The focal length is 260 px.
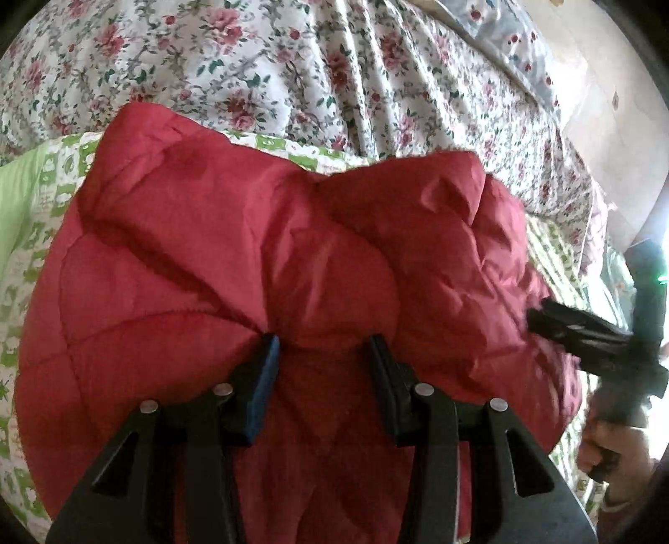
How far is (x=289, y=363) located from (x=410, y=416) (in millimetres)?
58

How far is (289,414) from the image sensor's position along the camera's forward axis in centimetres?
9.2

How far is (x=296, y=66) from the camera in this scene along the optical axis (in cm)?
22.0

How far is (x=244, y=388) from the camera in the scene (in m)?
0.077

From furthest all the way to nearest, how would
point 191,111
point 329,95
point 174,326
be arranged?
1. point 329,95
2. point 191,111
3. point 174,326

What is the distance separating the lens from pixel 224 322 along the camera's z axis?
104mm

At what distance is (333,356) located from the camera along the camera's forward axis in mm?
112

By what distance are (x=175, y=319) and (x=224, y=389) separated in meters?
0.042

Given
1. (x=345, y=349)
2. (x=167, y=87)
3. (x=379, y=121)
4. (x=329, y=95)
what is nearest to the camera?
(x=345, y=349)

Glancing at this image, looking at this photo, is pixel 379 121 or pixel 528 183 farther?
pixel 528 183

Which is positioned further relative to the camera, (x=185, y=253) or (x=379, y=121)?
(x=379, y=121)

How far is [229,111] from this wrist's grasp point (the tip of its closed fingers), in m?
0.275

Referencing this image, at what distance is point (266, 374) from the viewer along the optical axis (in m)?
0.088

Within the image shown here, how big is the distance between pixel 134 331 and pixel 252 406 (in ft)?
0.203

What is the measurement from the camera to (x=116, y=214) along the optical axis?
0.097 meters

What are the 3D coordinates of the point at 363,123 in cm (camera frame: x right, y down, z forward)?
(5.6, -20.1, 29.9)

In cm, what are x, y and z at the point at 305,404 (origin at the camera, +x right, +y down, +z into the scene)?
(-0.7, 5.3, 9.6)

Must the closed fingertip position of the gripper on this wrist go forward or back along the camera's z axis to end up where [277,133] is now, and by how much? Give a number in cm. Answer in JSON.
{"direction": "forward", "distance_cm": 15.4}

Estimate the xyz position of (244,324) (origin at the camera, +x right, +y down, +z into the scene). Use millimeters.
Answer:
(-35, 22, 110)

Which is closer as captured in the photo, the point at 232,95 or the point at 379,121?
the point at 232,95

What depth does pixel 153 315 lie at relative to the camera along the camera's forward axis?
0.094 m

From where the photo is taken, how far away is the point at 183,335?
0.303 ft

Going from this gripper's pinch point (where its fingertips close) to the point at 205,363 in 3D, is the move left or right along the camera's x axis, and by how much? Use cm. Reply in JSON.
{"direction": "left", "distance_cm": 4.6}

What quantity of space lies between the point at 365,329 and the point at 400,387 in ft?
0.134

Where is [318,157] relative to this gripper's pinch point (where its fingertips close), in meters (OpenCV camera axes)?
(-0.004, -0.181, 0.170)

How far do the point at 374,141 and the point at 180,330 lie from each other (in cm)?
34.3

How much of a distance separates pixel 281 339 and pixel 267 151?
239mm
